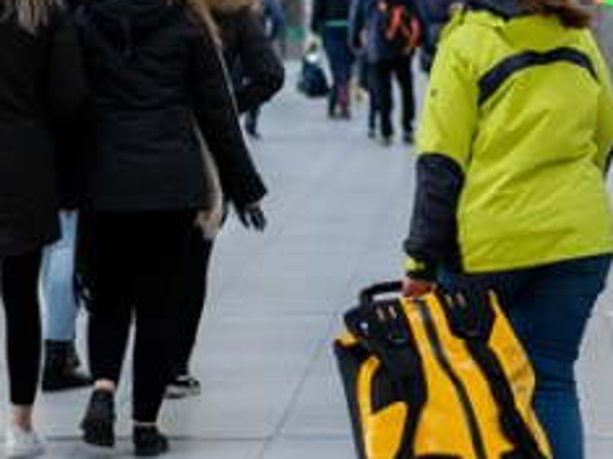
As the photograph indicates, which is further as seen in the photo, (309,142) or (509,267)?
(309,142)

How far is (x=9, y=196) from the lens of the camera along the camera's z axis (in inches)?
302

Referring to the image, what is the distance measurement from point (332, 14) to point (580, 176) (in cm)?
2238

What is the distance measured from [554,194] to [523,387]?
533 mm

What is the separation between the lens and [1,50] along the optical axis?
301 inches

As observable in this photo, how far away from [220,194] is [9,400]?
1050 mm

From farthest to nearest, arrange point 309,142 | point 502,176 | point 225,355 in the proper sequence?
point 309,142
point 225,355
point 502,176

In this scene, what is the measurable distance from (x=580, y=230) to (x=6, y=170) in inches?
78.5

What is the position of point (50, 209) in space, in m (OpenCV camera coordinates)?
(-0.73, -0.06, 7.77)

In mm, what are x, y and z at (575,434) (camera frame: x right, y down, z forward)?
(634, 484, 6374)

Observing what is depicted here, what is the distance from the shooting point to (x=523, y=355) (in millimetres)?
6090

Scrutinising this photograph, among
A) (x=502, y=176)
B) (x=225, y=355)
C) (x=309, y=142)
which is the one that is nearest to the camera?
(x=502, y=176)

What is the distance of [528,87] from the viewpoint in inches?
249

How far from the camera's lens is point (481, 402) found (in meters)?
5.95

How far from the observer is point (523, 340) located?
644cm

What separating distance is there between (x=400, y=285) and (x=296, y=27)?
158 ft

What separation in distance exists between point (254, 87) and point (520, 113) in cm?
359

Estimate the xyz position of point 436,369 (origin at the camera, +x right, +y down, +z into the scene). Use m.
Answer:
(0.29, 0.31, 5.95)

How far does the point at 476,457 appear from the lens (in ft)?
19.3

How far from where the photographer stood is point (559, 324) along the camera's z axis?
6.42 m

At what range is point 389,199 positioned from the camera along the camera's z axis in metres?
17.9
